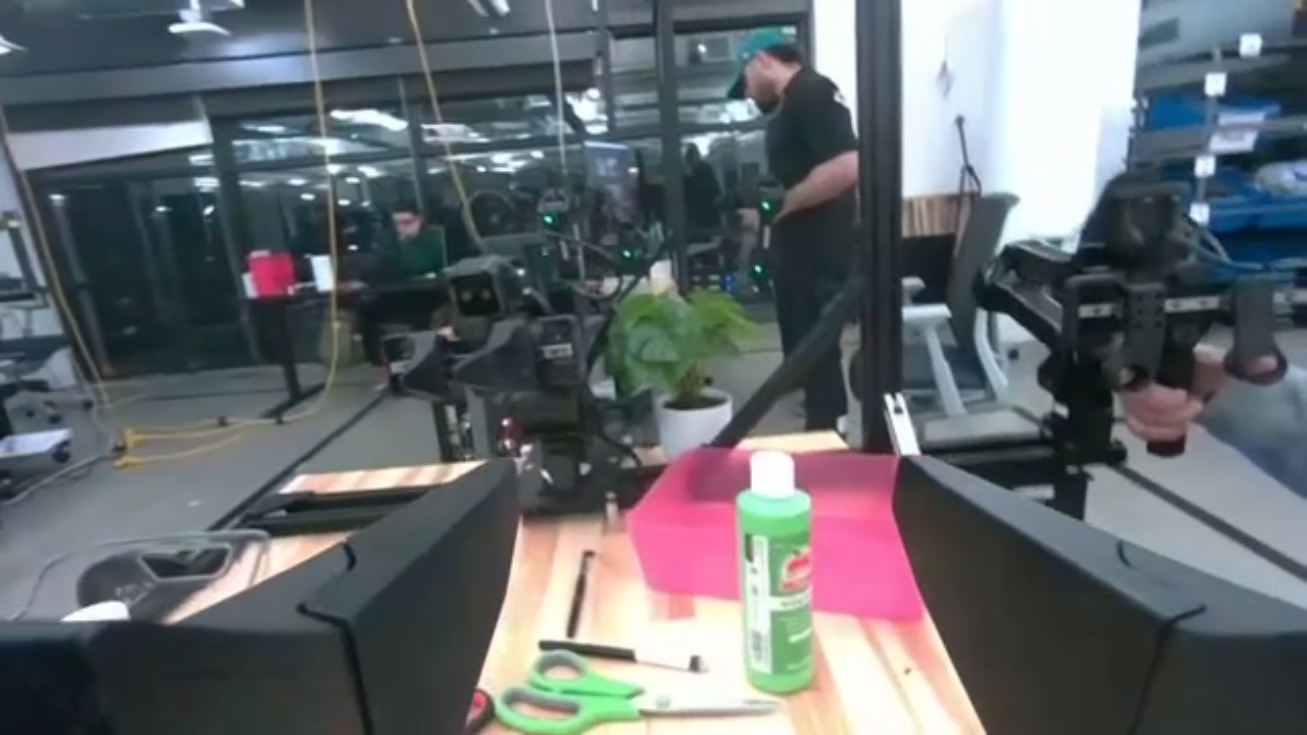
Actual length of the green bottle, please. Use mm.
around 169 mm
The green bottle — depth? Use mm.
around 434 mm
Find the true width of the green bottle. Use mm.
around 46 mm
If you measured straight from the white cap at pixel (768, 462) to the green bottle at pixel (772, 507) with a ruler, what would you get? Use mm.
around 29 mm
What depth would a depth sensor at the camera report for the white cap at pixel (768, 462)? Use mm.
around 439 mm
